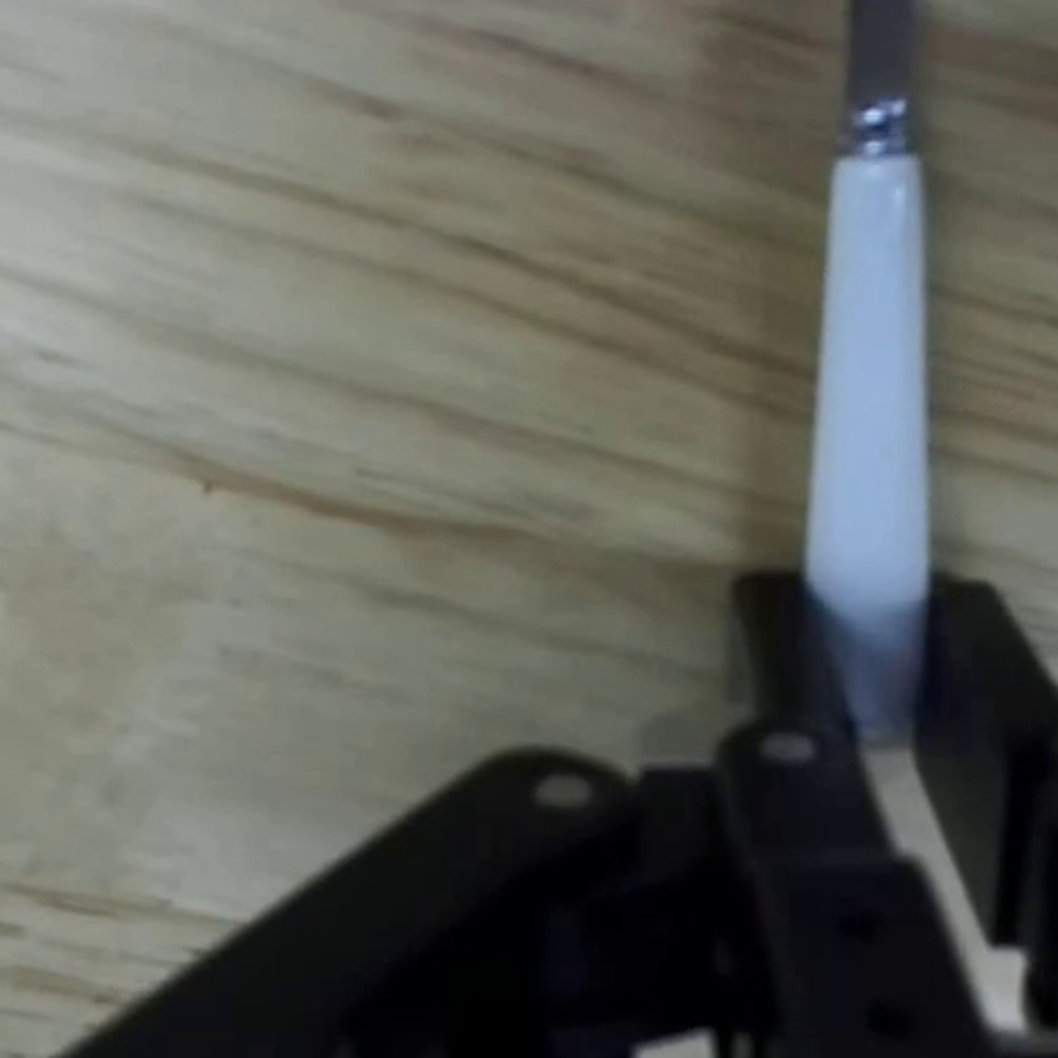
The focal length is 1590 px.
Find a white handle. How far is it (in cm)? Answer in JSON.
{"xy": [866, 545], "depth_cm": 16.1}
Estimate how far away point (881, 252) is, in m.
0.154
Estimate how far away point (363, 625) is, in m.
0.170
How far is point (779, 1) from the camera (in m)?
0.150
